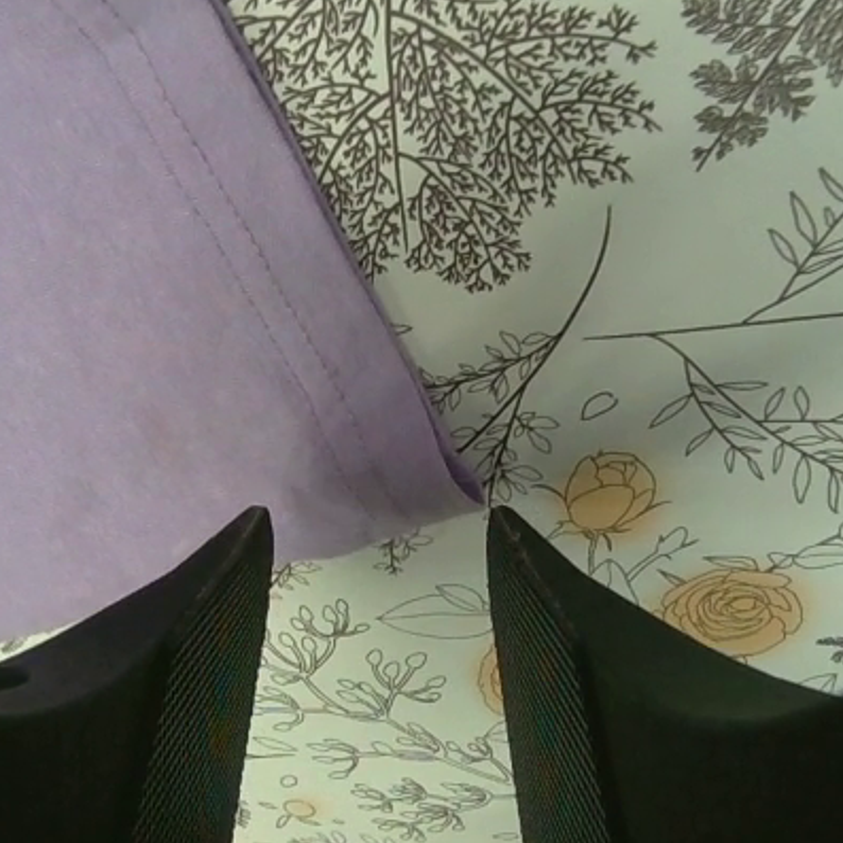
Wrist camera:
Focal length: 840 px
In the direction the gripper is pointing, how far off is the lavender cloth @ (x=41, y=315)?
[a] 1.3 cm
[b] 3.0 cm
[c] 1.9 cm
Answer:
b
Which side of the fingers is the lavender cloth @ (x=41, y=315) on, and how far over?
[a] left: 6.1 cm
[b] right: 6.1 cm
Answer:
a
